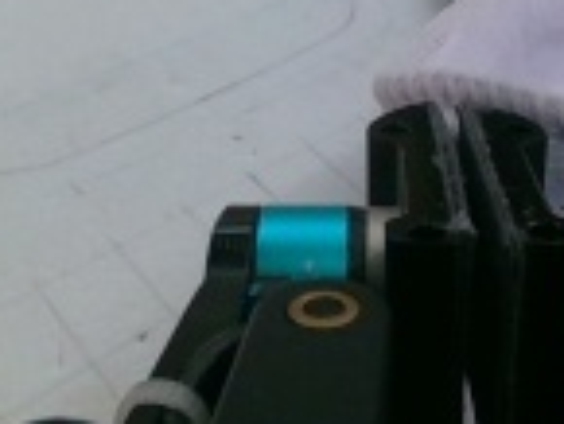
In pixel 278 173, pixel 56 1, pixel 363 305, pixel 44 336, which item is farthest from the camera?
pixel 56 1

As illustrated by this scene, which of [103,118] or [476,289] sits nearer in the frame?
[476,289]

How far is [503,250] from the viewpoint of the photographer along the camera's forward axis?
0.078m

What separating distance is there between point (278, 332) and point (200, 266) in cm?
13.3

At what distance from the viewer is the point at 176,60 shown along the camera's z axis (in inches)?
9.87

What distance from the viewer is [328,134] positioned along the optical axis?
23.3 cm

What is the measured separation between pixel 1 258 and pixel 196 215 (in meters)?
0.045

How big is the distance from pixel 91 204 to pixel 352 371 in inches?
6.15

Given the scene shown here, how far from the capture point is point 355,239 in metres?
0.084

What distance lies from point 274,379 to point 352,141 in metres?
0.172

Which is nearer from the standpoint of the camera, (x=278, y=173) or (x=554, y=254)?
(x=554, y=254)

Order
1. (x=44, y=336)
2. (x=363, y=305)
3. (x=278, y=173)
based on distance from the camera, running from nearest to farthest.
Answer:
(x=363, y=305) → (x=44, y=336) → (x=278, y=173)

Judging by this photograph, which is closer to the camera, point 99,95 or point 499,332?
point 499,332

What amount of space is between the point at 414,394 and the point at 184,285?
0.393 ft

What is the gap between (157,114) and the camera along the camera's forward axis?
0.769ft

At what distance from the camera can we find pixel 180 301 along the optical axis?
0.633 feet

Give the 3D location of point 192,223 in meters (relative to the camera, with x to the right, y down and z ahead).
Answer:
(-0.021, 0.002, 0.208)

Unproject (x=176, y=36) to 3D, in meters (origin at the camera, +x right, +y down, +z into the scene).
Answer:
(-0.032, -0.054, 0.258)

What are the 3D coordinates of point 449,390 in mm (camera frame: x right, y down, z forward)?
(16, 17, 81)

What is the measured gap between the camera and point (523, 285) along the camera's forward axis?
76mm

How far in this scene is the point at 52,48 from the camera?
25.1 centimetres

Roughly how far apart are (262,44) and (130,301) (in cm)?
10.1

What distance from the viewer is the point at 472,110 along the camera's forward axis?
0.381 ft
